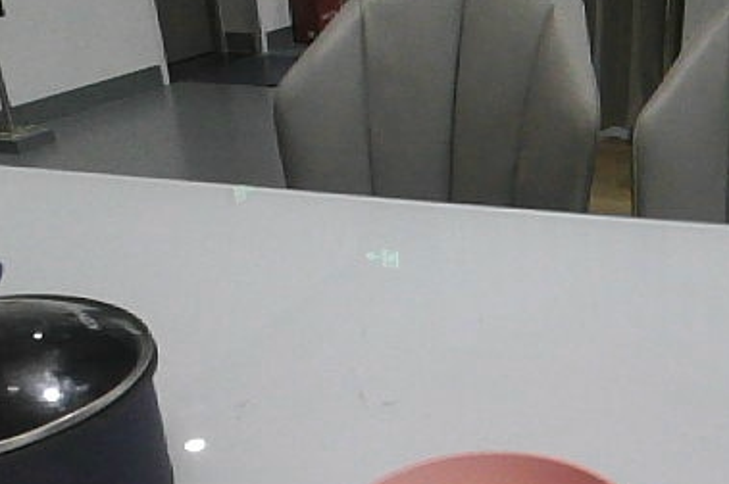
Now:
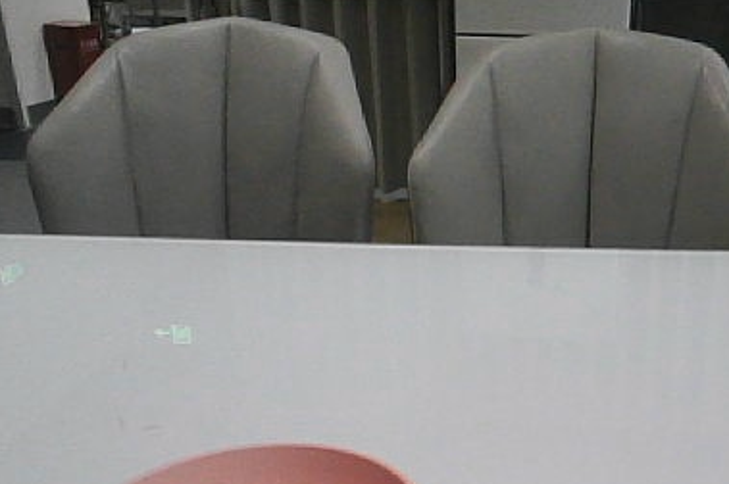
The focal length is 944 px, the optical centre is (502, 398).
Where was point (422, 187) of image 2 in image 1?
[648, 145]
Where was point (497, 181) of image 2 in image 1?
[726, 142]
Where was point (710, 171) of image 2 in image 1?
out of view
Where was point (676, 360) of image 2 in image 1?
out of view
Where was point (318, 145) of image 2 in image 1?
[545, 99]
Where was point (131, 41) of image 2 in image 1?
out of view
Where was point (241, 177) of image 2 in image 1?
[467, 128]
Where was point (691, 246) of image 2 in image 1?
out of view
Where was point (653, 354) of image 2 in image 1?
out of view
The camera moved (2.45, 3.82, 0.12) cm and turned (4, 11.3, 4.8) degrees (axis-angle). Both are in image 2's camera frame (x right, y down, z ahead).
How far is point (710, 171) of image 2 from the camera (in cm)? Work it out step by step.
Match in image 1: out of view, so can't triangulate
Depth by eye: about 124.9 cm
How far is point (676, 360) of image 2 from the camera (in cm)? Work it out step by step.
Match in image 1: out of view, so can't triangulate
Depth by eye: about 66.8 cm
